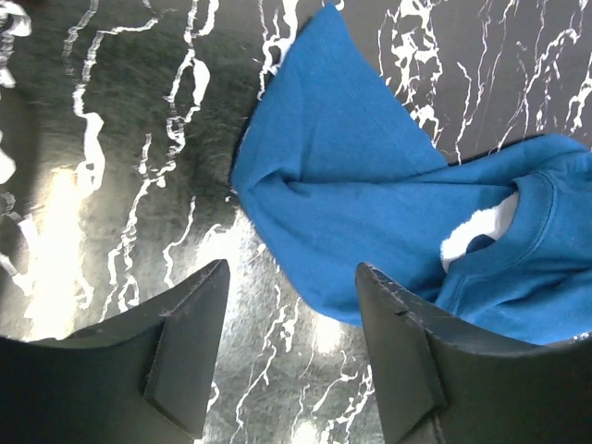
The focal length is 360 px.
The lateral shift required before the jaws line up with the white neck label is one hundred fifty-nine millimetres right.
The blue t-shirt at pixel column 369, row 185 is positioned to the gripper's right.
